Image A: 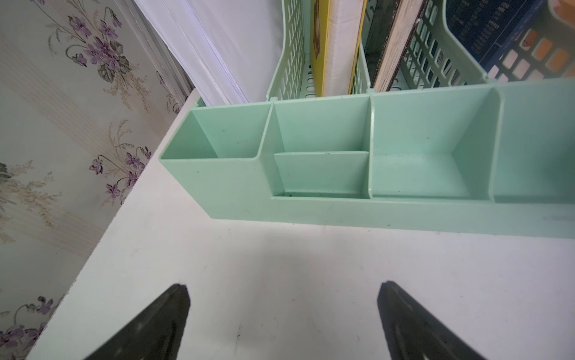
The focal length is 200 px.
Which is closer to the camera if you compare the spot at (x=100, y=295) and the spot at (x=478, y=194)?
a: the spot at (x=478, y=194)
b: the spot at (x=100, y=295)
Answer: a
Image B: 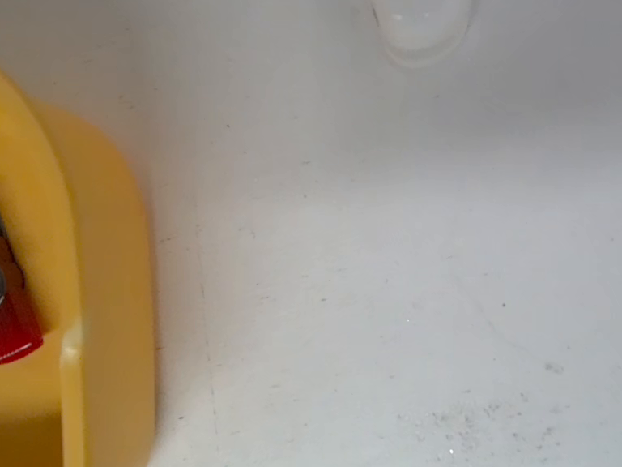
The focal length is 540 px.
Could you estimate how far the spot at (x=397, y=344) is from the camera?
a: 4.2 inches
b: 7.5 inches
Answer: b
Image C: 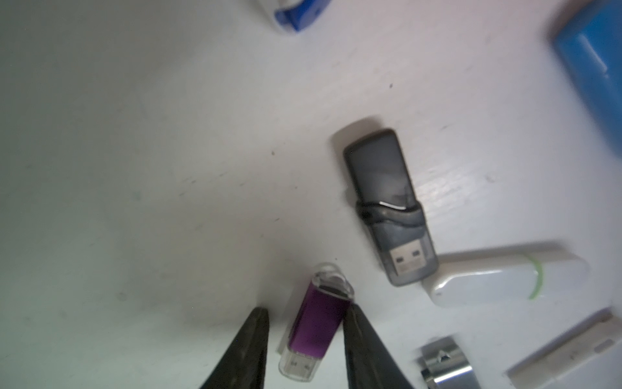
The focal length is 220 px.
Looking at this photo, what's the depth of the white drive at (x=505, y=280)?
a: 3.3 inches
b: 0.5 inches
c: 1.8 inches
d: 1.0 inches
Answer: a
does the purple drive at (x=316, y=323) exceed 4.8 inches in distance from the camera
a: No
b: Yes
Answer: a
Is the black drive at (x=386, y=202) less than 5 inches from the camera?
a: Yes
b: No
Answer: a
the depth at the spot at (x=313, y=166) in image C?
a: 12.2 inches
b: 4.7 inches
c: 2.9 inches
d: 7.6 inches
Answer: c
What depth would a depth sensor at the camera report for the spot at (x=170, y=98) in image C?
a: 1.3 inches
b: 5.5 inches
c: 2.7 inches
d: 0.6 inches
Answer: c
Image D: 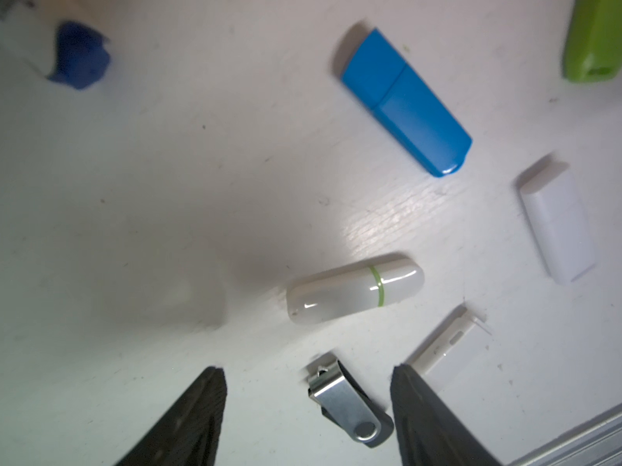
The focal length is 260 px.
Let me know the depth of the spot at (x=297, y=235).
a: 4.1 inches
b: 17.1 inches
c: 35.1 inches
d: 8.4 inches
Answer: a
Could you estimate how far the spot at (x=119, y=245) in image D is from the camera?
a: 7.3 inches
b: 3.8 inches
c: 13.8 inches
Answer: b
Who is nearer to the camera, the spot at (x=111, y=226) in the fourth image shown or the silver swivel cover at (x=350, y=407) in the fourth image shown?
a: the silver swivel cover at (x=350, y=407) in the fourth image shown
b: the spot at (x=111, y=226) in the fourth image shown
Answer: b
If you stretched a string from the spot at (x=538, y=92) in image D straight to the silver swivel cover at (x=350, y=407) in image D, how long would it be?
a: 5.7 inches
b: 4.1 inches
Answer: a
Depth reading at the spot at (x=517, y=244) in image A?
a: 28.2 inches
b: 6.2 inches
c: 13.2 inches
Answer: b
